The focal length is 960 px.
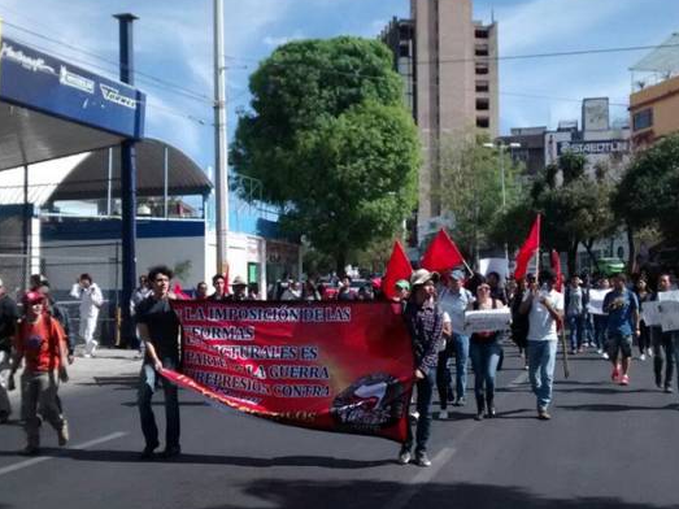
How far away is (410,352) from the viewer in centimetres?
865

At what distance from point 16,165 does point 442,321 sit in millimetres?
20519

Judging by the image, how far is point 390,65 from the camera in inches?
1893

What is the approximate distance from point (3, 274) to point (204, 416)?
1601 cm

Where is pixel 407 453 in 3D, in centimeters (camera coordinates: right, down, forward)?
(60, 178, 860)

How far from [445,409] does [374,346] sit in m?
3.09

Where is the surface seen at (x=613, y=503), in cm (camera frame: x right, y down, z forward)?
(202, 184, 715)

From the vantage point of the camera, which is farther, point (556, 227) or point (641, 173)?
point (556, 227)

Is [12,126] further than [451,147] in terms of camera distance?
No

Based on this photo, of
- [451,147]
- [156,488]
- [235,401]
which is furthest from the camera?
[451,147]

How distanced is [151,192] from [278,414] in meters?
26.3

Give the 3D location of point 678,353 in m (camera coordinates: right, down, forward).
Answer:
(4.20, 1.23, 12.01)

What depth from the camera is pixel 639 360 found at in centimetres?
1847

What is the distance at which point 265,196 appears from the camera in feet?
147

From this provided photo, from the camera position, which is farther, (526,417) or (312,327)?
(526,417)

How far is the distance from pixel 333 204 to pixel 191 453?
1264 inches

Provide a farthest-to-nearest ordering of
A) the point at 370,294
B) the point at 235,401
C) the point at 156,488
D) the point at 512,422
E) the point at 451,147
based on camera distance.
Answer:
1. the point at 451,147
2. the point at 370,294
3. the point at 512,422
4. the point at 235,401
5. the point at 156,488

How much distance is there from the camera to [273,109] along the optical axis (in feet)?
151

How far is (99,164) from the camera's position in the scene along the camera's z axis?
1285 inches

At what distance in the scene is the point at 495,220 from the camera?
52.6 metres

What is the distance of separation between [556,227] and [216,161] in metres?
23.3

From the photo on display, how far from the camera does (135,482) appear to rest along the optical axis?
25.7 ft

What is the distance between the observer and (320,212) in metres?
41.5
